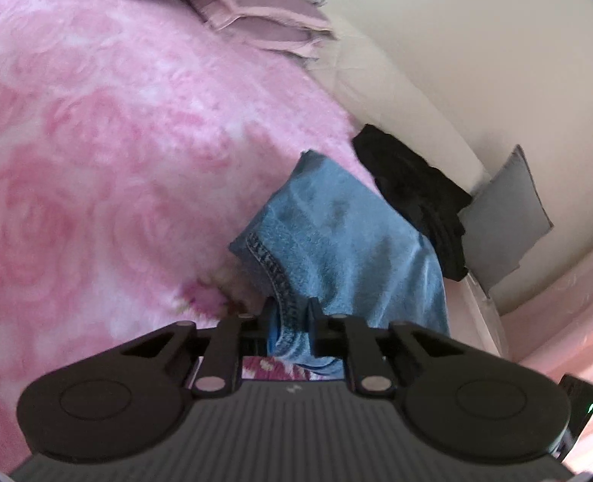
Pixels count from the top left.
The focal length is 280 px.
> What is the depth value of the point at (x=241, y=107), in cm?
approx. 40.6 centimetres
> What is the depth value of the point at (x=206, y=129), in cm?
approx. 30.8 centimetres
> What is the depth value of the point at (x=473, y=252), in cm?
approx. 75.9 centimetres
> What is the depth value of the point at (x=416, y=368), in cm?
approx. 6.9 centimetres
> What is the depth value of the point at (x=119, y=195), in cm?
approx. 18.3 centimetres
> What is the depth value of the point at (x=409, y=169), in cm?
approx. 62.2 centimetres
